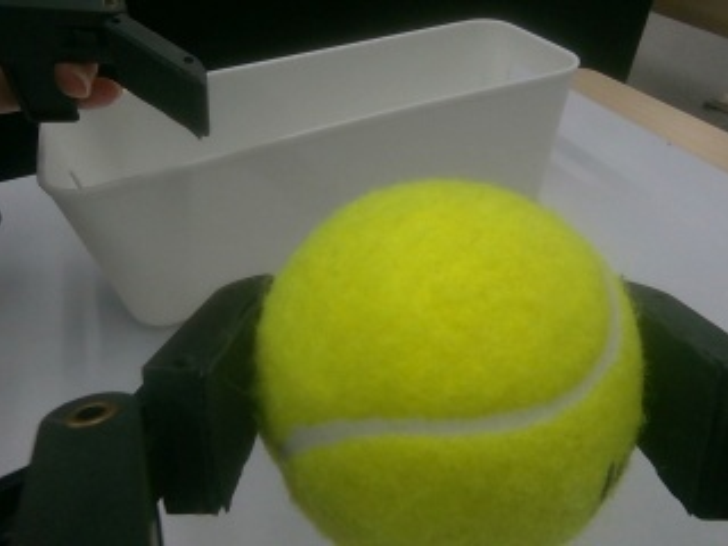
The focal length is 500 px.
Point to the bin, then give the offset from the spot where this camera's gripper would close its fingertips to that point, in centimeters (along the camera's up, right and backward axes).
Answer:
[251, 214], offset (3.6, -6.8, -12.7)

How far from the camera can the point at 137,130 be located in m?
0.28

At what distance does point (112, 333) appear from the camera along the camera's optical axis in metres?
0.27

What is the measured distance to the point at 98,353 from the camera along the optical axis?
0.26 meters

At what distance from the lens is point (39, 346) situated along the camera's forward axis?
269 mm

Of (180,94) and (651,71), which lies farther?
(651,71)

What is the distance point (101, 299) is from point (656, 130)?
1.549 feet

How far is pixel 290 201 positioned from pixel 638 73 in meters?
2.35

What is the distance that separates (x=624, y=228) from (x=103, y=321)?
31.9 centimetres

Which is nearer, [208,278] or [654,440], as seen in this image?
[654,440]

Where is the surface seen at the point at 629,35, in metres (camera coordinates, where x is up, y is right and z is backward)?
(0.639, 0.713, -1.283)

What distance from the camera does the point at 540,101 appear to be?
269 mm

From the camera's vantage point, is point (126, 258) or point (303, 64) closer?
point (126, 258)

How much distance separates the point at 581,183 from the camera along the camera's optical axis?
34.9cm

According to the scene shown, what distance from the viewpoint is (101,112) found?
0.885 ft

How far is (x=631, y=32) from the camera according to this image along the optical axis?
1277 millimetres

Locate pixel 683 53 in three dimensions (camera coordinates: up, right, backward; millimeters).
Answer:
(1016, 1478, -2193)

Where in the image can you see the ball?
[444, 365]

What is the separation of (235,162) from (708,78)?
244.6 centimetres
